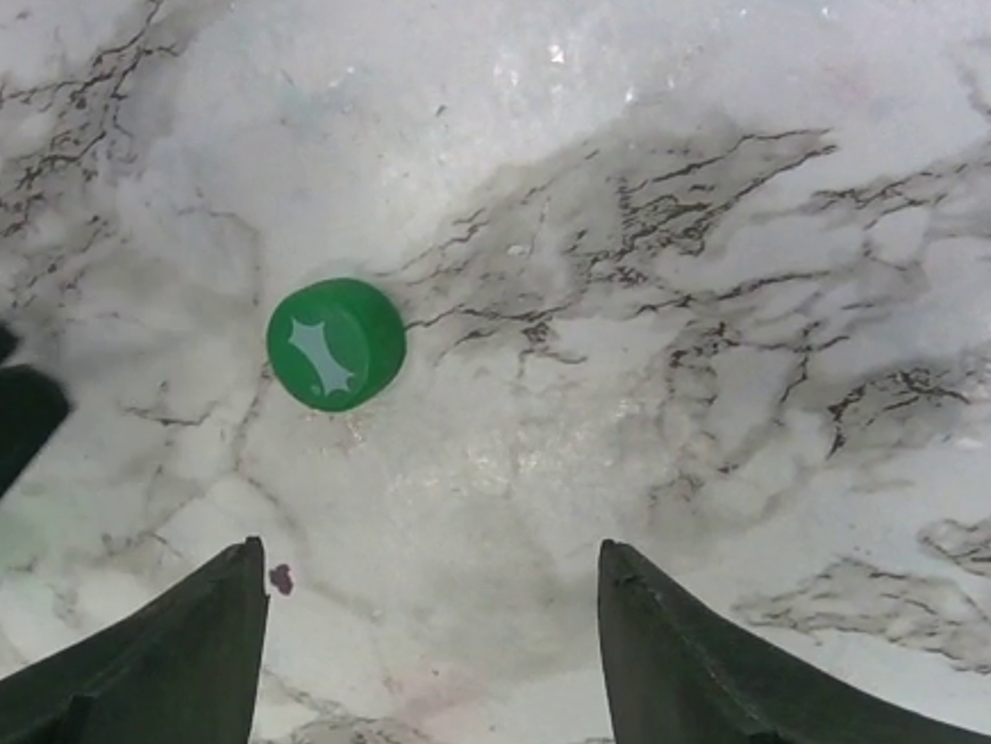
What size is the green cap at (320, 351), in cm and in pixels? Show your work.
Real size ≈ 3.2 cm
Opposite edges: (275, 374), (397, 313)
Size in pixels = √((397 − 275)² + (374 − 313)²) = 136 px
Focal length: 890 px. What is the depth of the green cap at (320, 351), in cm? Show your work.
Depth = focal length × real size / size in pixels = 890 × 3.2 / 136 = 20.9 cm
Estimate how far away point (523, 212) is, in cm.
18.3
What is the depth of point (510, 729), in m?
0.237
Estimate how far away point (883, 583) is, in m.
0.185
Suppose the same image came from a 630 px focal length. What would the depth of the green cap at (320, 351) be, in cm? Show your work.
Depth = focal length × real size / size in pixels = 630 × 3.2 / 136 = 14.8 cm
